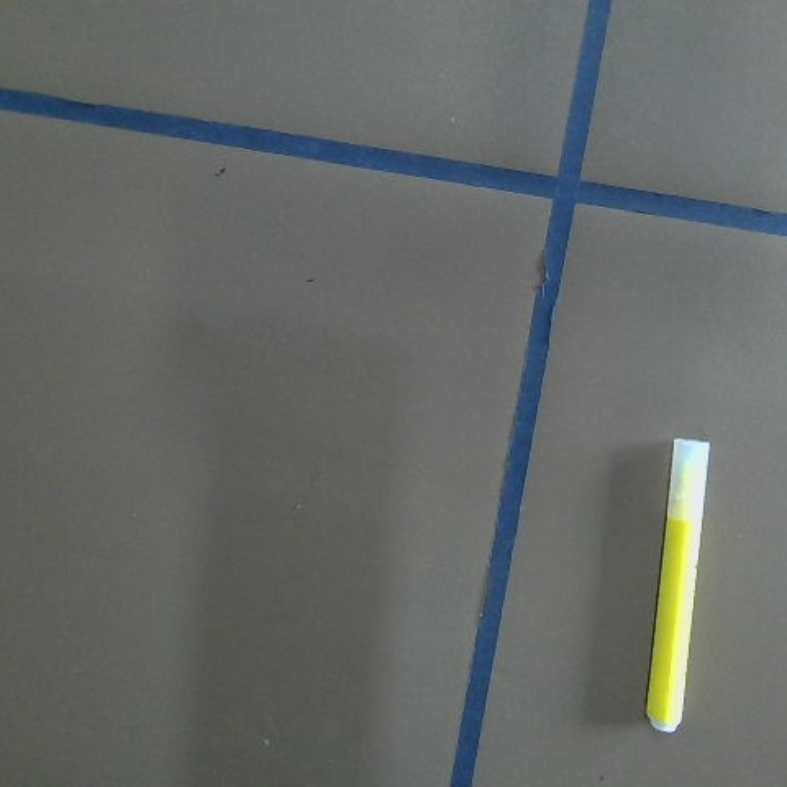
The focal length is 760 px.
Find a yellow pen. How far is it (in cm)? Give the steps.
Pixel: (687, 482)
Edges: (662, 730), (692, 439)
Size in the image = sqrt((692 - 662)^2 + (730 - 439)^2) = 293 px
Real size ≈ 13.4 cm
Distance from the camera = focal length * real size / size in the image = 760 * 13.4 / 293 = 34.8 cm
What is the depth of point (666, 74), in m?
0.345
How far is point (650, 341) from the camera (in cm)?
34.9
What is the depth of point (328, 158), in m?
0.351
